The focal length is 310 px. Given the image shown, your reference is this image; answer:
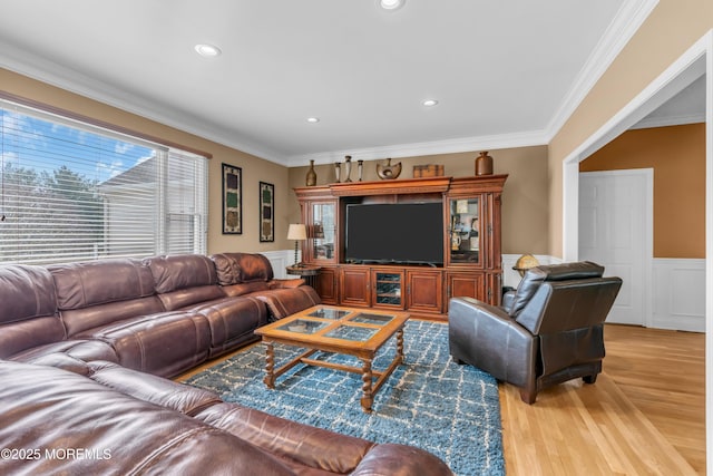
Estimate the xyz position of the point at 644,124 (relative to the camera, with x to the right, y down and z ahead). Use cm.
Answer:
(354, -140, 385)

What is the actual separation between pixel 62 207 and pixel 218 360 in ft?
6.41

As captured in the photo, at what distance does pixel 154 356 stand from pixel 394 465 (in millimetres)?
2249

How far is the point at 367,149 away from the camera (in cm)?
524

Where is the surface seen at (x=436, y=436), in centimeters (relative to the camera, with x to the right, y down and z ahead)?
(46, 114, 180)

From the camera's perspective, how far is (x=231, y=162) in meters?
4.58

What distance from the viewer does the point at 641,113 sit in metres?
2.08

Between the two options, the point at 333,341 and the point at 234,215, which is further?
the point at 234,215

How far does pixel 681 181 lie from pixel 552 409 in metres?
3.62

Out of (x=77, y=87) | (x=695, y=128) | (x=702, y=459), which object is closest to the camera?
(x=702, y=459)

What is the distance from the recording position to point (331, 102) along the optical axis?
340 cm

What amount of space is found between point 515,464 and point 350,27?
9.17 ft

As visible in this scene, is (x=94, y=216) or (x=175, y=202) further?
(x=175, y=202)

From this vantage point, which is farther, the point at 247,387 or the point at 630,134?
the point at 630,134

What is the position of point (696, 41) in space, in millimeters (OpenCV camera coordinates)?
(1536, -885, 1415)

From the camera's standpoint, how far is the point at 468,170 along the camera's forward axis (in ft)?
15.5

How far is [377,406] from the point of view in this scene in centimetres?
210

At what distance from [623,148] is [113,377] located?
545 cm

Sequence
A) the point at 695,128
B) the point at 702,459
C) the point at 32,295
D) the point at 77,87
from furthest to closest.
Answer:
the point at 695,128, the point at 77,87, the point at 32,295, the point at 702,459

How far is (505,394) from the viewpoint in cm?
230

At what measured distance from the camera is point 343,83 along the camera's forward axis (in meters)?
2.96

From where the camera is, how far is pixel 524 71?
2738 millimetres

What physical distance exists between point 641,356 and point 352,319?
2.82 m
